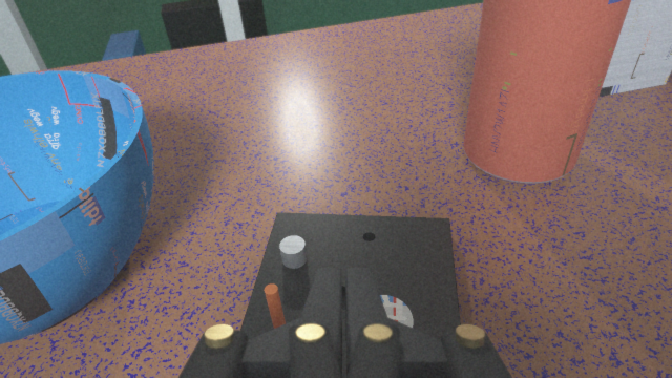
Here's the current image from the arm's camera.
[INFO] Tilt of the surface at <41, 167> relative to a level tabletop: 59 degrees
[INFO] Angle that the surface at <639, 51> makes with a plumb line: 0 degrees
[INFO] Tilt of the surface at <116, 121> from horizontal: 77 degrees
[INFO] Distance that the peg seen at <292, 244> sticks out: 1.0 cm
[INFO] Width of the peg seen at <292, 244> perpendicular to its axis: 1.2 cm
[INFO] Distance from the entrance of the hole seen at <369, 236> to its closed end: 0.4 cm
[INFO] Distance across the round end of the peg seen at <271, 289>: 0.5 cm
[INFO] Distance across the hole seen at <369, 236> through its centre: 0.6 cm
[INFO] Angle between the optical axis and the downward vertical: 51 degrees
